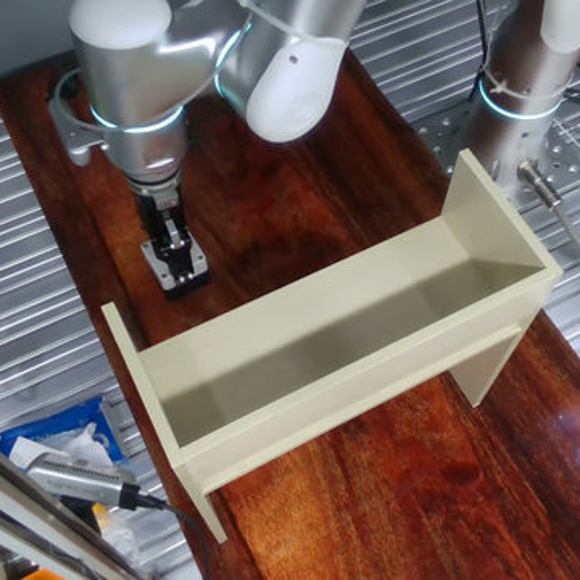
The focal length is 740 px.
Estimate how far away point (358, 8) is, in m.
0.693
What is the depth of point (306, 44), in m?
0.694
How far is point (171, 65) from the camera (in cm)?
73.7
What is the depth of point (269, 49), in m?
0.706
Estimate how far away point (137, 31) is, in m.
0.690
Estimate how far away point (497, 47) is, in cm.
101.9
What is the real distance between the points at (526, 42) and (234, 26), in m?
0.424
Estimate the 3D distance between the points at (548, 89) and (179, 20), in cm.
54.7
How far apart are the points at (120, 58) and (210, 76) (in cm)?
9.3
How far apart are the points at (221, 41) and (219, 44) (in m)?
0.004
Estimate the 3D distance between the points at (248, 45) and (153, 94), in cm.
11.3
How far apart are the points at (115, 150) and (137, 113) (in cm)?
7.3
